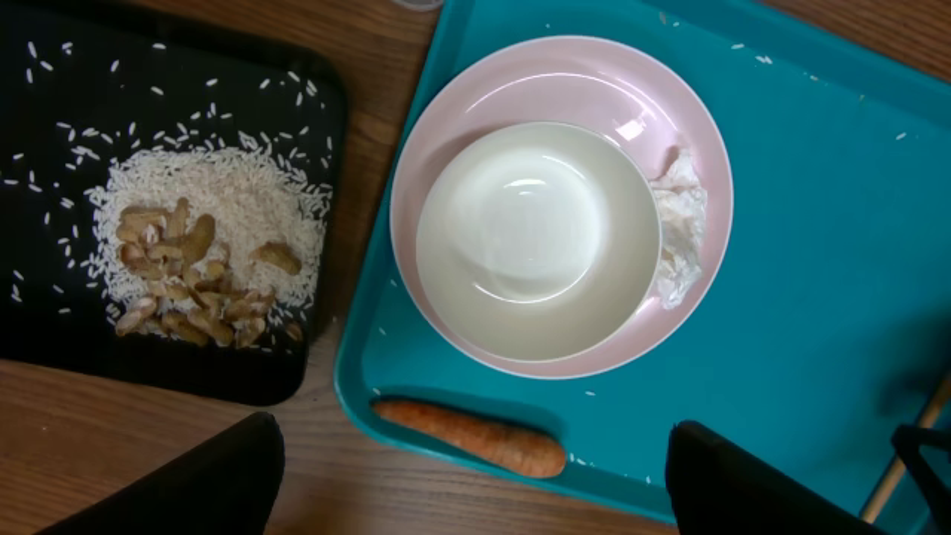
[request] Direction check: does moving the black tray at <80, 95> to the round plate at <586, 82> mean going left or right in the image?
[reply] right
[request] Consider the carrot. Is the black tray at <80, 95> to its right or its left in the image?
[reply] left
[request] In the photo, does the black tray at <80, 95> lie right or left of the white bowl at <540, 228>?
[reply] left
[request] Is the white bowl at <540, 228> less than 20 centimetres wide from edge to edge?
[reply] yes
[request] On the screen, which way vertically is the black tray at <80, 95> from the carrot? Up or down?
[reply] up
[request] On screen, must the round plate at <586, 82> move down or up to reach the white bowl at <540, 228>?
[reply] down
